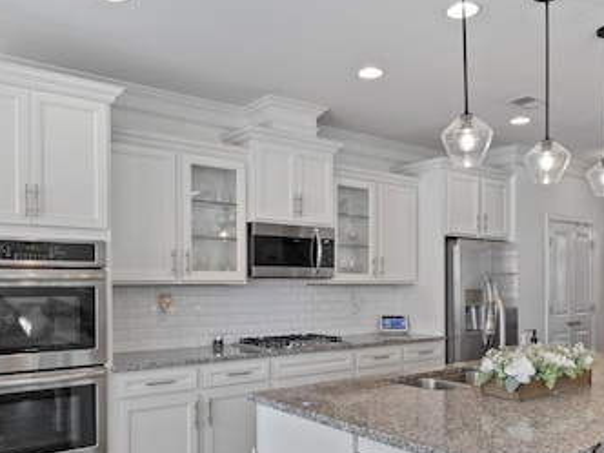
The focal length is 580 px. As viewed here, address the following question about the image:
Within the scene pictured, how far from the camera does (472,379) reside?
9.48 feet

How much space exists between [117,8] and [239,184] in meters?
1.48

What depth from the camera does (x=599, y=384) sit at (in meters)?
2.58

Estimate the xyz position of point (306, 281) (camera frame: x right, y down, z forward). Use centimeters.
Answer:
(4, 43, 451)

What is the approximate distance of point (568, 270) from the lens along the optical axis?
602cm

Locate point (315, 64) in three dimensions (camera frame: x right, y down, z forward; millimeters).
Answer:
(93, -974, 3697)

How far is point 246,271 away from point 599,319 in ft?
14.3

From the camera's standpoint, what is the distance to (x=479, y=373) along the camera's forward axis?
231cm

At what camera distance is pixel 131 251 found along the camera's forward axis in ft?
12.3

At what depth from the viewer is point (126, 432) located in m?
3.31

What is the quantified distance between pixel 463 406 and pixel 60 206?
2.34 m

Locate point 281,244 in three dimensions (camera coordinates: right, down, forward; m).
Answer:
(-0.14, 0.15, 4.31)

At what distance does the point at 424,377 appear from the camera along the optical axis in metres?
2.83

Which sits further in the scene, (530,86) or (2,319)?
(530,86)

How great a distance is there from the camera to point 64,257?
3221 mm

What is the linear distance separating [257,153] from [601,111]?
2676mm

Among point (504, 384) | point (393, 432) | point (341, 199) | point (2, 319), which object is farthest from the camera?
point (341, 199)

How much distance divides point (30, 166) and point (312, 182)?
6.59 ft

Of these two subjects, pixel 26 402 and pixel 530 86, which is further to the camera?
pixel 530 86

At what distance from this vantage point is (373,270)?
4.97 meters

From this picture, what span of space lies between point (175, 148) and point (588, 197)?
4.69 metres

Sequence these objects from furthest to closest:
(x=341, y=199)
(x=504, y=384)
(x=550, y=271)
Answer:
(x=550, y=271) → (x=341, y=199) → (x=504, y=384)

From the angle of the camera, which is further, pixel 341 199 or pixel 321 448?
pixel 341 199
